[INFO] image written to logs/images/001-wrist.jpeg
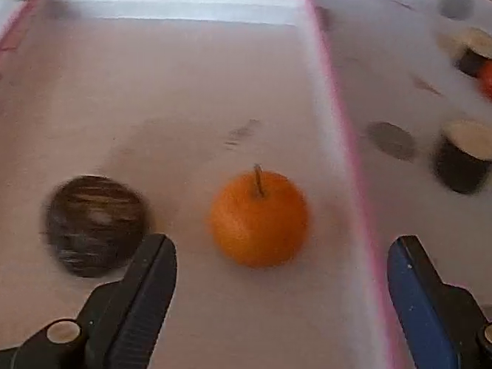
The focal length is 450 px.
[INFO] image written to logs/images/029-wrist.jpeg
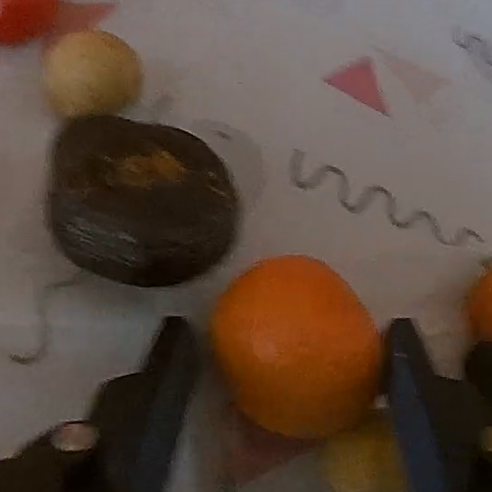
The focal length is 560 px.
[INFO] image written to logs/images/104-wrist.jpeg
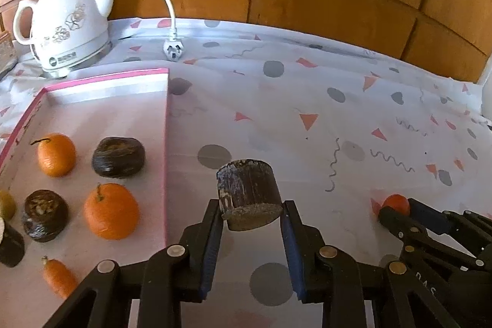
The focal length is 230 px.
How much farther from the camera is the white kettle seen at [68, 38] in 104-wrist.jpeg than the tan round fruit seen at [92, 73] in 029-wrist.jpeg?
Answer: 4.8 inches
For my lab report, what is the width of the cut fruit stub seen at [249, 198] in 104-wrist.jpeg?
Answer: ~1.2 inches
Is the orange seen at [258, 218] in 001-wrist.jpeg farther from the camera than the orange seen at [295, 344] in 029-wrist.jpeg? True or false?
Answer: true
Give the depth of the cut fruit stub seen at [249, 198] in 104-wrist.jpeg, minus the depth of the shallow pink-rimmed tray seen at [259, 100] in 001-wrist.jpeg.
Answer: -5.8 inches
